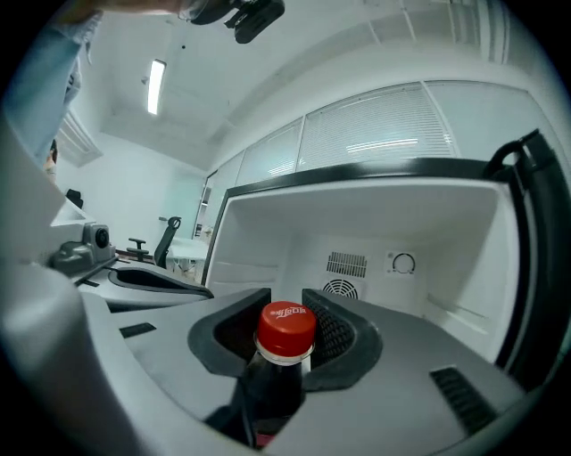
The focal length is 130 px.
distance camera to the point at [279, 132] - 4 ft.
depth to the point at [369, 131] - 2 ft.
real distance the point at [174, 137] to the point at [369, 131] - 13 ft.
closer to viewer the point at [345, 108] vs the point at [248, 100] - The point at [345, 108].
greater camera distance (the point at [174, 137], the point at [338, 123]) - The point at [174, 137].
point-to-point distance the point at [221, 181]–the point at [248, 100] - 5 ft.
